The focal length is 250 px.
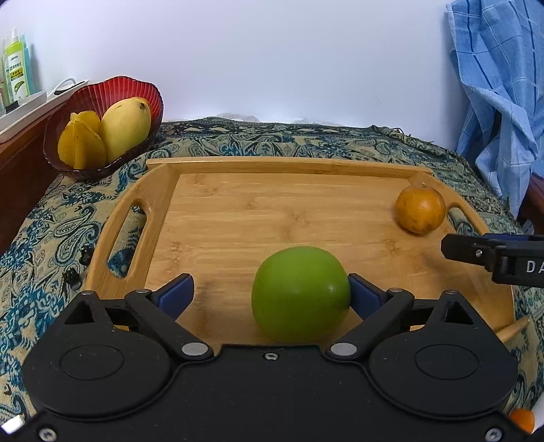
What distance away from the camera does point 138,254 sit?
187 millimetres

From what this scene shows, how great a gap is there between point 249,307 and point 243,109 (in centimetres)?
48.1

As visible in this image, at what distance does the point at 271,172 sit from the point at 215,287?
0.161m

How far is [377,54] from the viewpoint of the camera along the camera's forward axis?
0.462 metres

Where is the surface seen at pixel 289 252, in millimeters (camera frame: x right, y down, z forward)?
(10, 21, 140)

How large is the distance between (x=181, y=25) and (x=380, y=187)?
503 mm

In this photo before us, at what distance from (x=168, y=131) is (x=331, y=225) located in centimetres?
35.4

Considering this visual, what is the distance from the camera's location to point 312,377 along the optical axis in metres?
0.050

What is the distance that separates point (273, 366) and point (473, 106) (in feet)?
2.517

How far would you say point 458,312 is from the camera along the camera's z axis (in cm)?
7.2

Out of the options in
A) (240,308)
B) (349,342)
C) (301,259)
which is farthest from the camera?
(240,308)

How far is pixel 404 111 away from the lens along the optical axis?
0.555 m

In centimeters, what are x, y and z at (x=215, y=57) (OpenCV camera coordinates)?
(-11.8, -33.6, 46.0)

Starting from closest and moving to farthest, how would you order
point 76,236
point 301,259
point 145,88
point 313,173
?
point 301,259
point 76,236
point 313,173
point 145,88

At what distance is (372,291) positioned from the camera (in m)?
0.111

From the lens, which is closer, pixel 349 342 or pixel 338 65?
pixel 349 342

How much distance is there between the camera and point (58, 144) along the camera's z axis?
24.2cm

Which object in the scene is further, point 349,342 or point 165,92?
point 165,92

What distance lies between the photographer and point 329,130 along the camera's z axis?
0.477 meters

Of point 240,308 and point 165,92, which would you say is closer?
point 240,308

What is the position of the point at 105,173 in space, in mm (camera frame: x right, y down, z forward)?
(-234, -58, 302)

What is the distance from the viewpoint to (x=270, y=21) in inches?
16.36

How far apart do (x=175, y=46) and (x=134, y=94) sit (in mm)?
163
